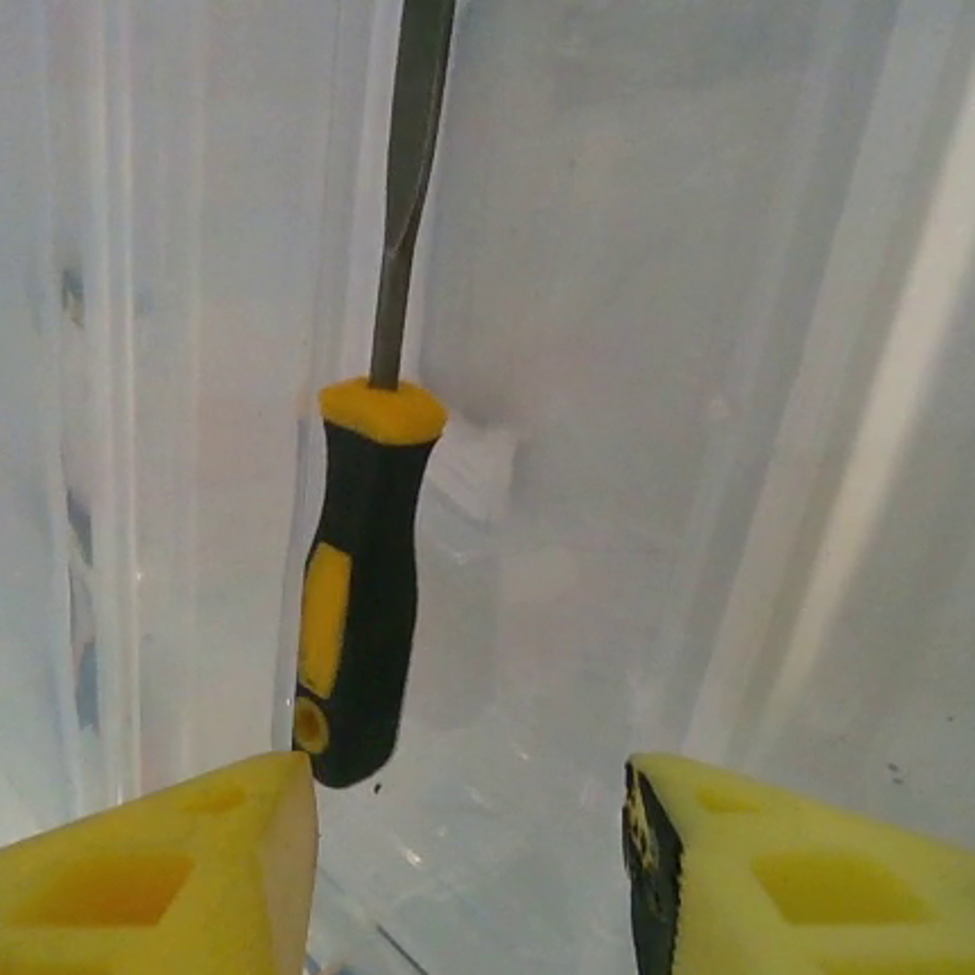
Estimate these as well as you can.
Input: Is the yellow-black handle at (360, 580) on the gripper's line, within 3 cm?
Output: Yes.
Input: what's the forward distance to the yellow-black handle at (360, 580) from the fingertips along the tool axis
Output: Approx. 3.2 cm.
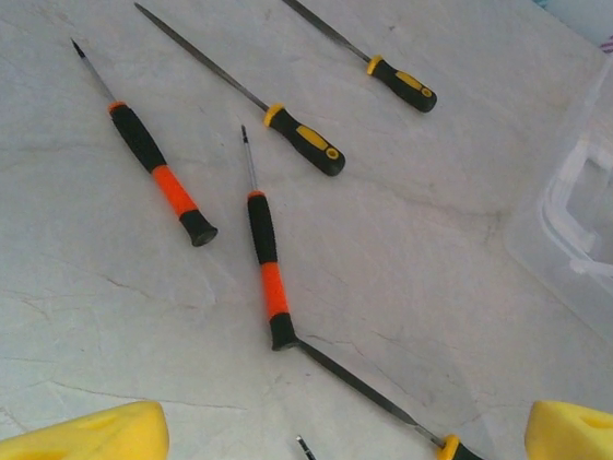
Input: what's the forward distance to the slim screwdriver at (129, 126) from the fingertips along the tool axis
Output: Approx. 18.0 cm.
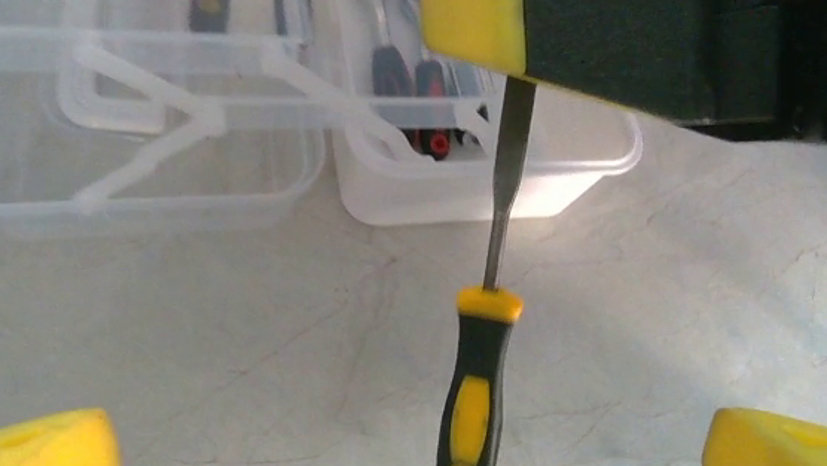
Input: what's the forward distance to the screwdriver at (490, 310) from the fingertips along the tool axis
Output: Approx. 5.2 cm.
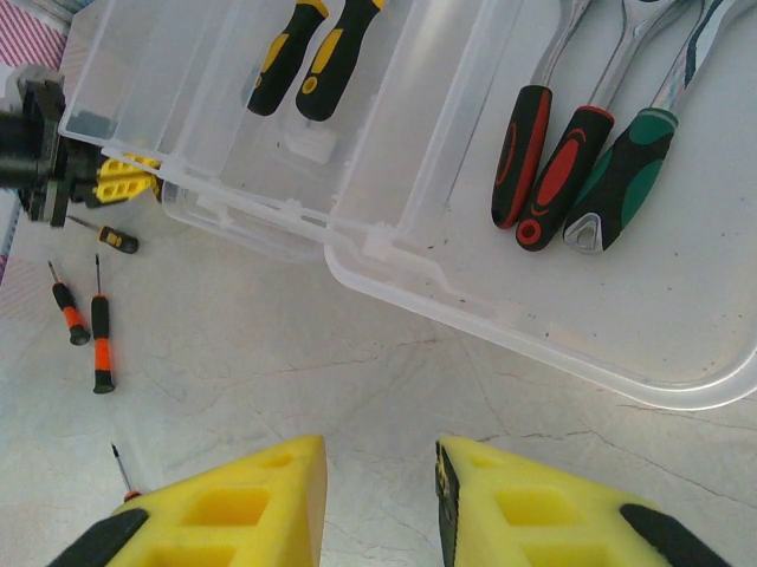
Input: what's the forward distance to the yellow-black handle at (335, 64) from the fingertips along the tool axis
Output: Approx. 15.0 cm.
